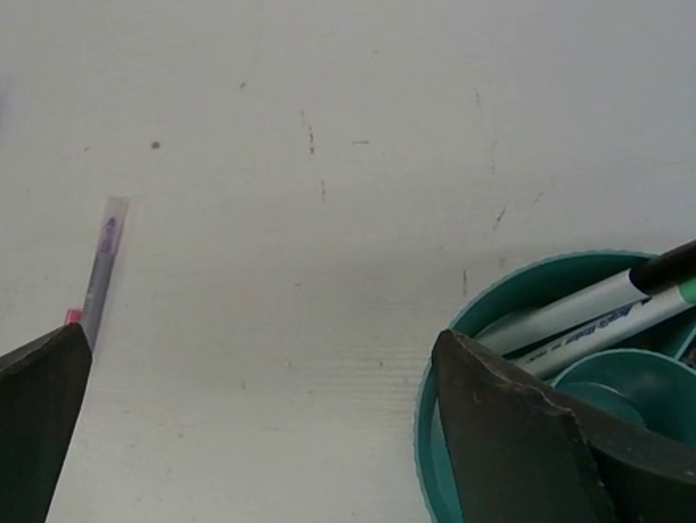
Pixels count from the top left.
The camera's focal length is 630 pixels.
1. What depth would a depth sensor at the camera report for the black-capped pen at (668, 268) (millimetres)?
244 mm.
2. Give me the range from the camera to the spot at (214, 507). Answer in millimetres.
Somewhere near 347 mm.
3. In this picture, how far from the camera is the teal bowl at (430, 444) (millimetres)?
Close to 274 mm.
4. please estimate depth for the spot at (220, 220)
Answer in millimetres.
Roughly 400 mm from the viewpoint.
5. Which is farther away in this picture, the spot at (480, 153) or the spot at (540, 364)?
The spot at (480, 153), by depth.
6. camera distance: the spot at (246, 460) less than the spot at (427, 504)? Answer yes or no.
No.
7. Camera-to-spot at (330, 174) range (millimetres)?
Roughly 396 mm.
